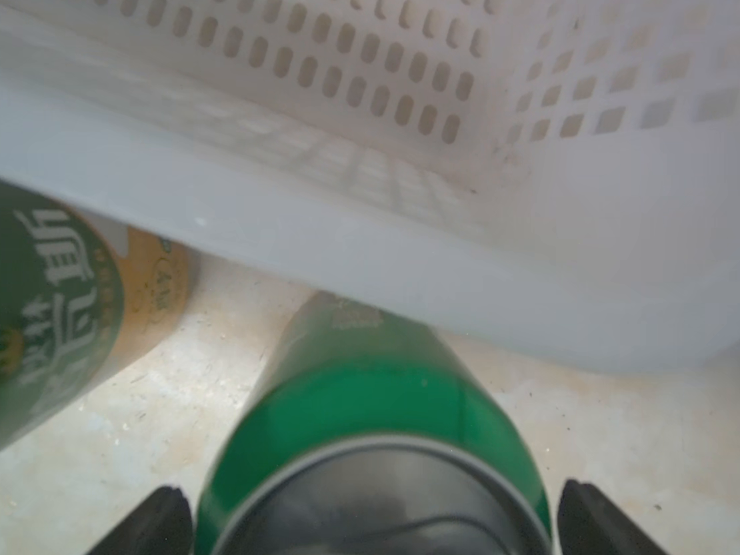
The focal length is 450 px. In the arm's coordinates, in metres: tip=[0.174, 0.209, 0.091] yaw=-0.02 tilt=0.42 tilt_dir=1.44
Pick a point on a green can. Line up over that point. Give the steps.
Green can: pixel (368, 401)
Where the gripper would land: (380, 487)
Offset right in the picture ≈ -0.002 m
Offset up in the picture ≈ 0.025 m
Picture right, in the arm's axes = (cos(yaw), sin(yaw)) = (cos(-0.02), sin(-0.02)) = (1.000, -0.020)
Picture up, in the arm's axes = (-sin(yaw), cos(yaw)) = (0.020, 1.000)
Move = offset right × picture right + offset up × picture up = -0.002 × (1.000, -0.020) + 0.025 × (0.020, 1.000) = (-0.002, 0.025) m
Target = tip + move = (0.174, 0.209) + (-0.002, 0.025) = (0.172, 0.234) m
Distance to move = √((-0.002)² + 0.025²) = 0.025 m
Lined up to begin with (within 0.02 m)? 0.025 ≥ 0.02, so no
